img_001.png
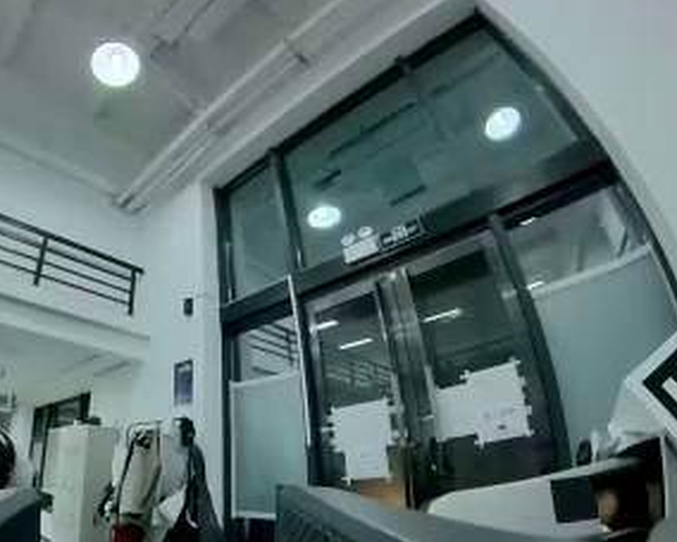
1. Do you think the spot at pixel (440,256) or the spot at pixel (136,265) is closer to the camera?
the spot at pixel (440,256)
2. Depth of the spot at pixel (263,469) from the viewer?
2.96 m
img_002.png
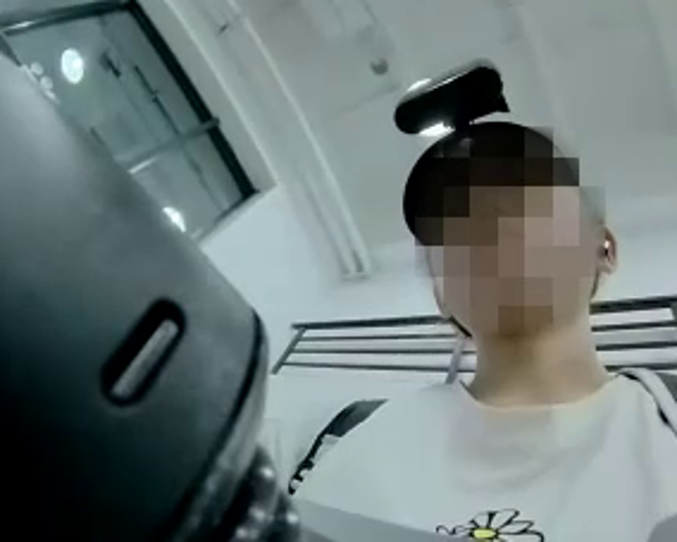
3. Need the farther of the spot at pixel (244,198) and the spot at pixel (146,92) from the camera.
the spot at pixel (244,198)
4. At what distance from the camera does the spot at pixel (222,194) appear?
3.78 m
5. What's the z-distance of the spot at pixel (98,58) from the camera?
2.71 m
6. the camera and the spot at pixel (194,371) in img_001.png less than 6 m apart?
yes
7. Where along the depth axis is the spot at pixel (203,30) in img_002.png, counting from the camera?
3.35 m
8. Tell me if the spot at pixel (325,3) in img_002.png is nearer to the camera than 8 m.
yes
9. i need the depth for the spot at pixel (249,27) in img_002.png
3.31 m
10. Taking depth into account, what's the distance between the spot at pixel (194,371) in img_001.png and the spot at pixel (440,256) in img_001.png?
2.42 m
